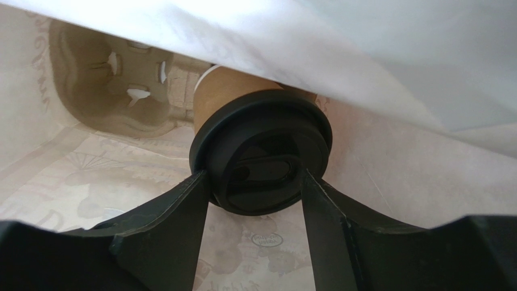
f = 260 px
Q: Check whether the width of the black lid is under 100 millimetres.
A: Yes
